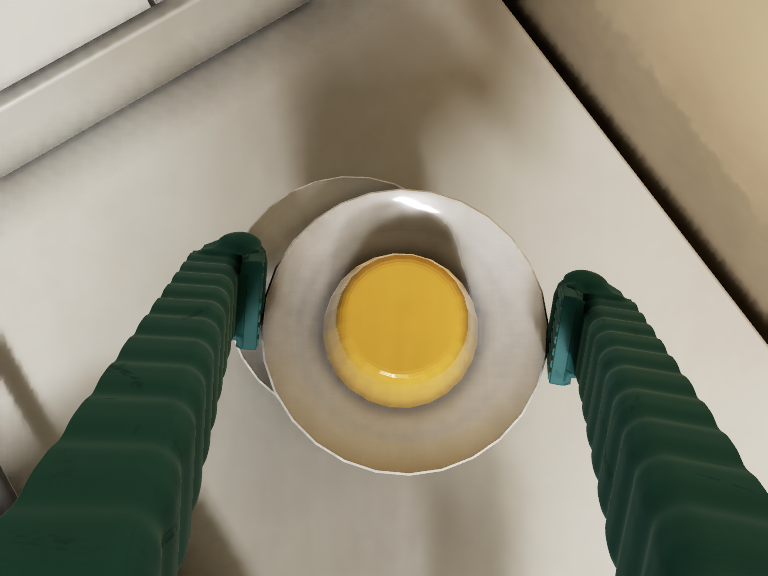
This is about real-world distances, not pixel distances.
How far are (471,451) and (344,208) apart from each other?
0.413 ft

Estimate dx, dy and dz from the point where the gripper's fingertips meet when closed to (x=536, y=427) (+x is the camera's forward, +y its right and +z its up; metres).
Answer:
(0.173, 0.100, -0.094)

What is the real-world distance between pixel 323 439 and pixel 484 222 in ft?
0.409

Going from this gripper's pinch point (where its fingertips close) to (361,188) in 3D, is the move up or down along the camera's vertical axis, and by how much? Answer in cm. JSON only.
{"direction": "up", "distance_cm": 6.2}

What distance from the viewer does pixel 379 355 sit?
27.0 centimetres

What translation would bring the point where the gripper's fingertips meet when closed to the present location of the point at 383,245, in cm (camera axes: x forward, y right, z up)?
(1.3, -1.1, 2.8)

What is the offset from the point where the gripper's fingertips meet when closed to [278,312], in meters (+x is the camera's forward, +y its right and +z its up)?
(0.001, -0.060, -0.004)

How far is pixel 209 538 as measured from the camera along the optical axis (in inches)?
17.94

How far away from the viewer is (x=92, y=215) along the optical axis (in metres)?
0.498

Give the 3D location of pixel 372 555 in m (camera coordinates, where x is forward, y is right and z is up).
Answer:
(0.456, -0.008, -0.186)

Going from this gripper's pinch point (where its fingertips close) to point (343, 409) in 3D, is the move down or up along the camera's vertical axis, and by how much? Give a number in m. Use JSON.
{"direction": "down", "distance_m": 0.049}

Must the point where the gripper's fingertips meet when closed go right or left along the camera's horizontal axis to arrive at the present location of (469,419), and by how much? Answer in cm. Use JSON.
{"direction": "right", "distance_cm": 2.8}

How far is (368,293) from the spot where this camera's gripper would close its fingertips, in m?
0.033

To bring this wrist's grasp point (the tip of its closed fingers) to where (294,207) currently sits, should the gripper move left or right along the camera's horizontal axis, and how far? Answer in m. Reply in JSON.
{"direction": "left", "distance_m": 0.060}

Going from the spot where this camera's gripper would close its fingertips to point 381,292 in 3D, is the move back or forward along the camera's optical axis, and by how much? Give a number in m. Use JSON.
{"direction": "back", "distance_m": 0.028}

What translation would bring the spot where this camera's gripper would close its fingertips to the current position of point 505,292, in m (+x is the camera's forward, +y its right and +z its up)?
(0.009, 0.047, 0.005)

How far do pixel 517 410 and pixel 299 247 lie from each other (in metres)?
0.125

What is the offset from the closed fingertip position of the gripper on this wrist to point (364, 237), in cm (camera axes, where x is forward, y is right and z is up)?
(1.4, -2.0, 3.2)

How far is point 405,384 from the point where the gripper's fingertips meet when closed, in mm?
46

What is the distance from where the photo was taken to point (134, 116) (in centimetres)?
51.4
